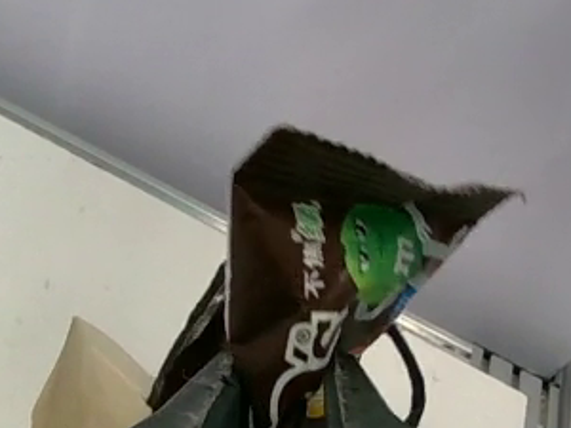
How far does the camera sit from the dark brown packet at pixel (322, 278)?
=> About 12.3 centimetres.
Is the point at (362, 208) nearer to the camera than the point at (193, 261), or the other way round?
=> It looks like the point at (362, 208) is nearer.
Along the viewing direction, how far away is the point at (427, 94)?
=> 54.0 centimetres from the camera.
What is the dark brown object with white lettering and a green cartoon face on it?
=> A snack-style packet
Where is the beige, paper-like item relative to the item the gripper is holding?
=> The beige item is to the left of the item the gripper is holding.
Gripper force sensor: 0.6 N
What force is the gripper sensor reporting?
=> The gripper force sensor is reporting 0.6 N.
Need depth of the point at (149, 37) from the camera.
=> Roughly 58.6 centimetres.
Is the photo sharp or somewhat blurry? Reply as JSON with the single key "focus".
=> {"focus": "somewhat blurry"}
